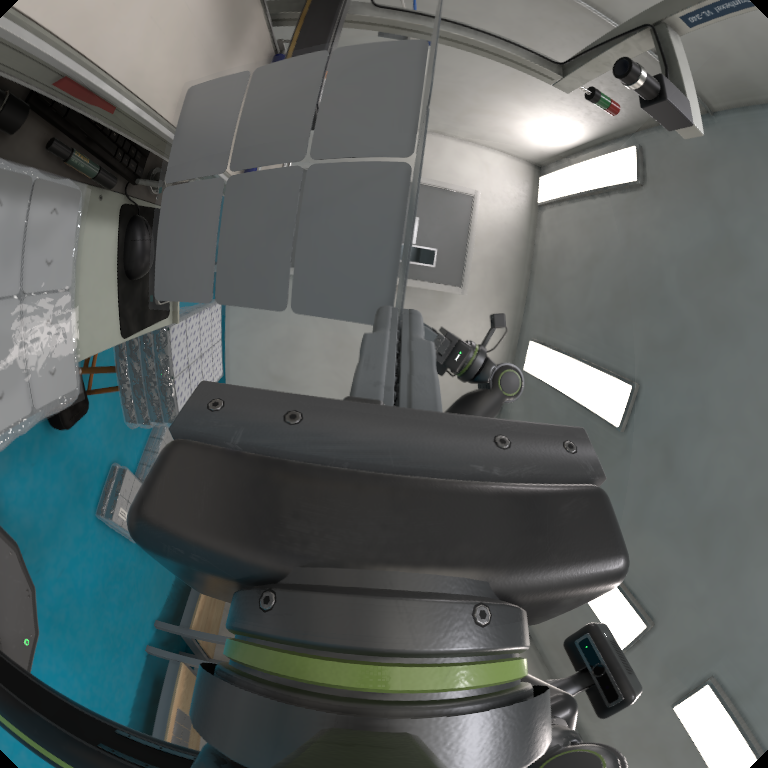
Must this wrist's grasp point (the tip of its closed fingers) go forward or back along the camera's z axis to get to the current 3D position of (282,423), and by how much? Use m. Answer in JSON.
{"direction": "back", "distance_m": 0.090}

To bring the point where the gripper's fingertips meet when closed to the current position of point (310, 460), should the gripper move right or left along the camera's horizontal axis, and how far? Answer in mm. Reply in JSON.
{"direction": "left", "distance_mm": 23}

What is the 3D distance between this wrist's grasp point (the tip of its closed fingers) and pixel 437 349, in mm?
303

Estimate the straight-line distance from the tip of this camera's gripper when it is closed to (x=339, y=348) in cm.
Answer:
248.4

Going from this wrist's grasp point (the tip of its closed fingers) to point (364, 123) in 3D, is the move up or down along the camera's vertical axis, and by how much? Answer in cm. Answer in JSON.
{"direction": "up", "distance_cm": 16.6}

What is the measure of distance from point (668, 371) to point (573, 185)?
1.569 meters

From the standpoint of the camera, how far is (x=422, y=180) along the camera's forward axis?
2.117 m

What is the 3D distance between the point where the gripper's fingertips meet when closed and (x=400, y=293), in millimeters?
16

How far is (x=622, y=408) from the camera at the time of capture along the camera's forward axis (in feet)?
4.885

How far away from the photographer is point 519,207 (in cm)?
237.9

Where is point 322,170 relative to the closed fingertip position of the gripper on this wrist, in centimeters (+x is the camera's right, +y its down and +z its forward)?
(-5.4, -13.4, 4.4)

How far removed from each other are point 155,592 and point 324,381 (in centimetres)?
207.2

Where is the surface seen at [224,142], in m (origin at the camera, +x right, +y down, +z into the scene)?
(-0.151, -0.229, 0.216)

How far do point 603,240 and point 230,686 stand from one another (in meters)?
2.453

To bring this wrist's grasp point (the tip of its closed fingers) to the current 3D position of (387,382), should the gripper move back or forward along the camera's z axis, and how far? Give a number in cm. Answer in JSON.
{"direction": "back", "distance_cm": 5.3}

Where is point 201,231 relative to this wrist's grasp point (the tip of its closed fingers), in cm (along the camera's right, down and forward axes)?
(-18.1, -11.5, 8.5)

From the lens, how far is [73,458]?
794mm

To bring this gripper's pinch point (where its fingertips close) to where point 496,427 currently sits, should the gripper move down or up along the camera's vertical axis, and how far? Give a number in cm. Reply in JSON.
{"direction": "down", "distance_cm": 4.1}

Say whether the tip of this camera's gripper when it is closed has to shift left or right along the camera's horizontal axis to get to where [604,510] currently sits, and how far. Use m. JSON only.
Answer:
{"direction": "right", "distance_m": 0.044}

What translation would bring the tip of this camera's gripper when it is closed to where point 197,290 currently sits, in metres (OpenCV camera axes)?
(-0.188, -0.060, 0.104)
